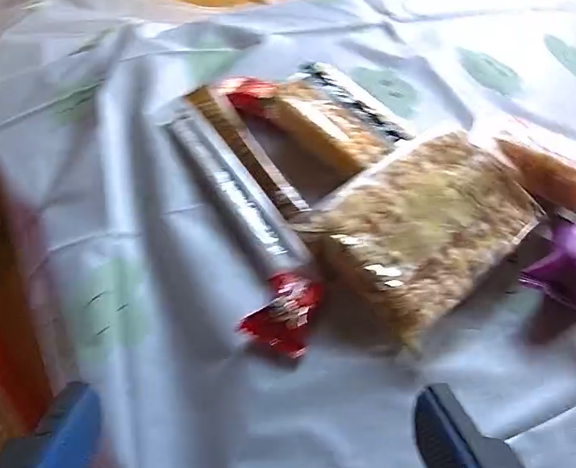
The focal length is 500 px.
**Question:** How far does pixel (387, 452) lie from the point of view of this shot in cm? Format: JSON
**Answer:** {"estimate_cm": 17.8}

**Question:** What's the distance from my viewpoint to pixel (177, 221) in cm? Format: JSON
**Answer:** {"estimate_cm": 26.1}

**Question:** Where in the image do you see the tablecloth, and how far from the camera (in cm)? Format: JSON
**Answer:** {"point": [543, 45], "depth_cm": 36.5}

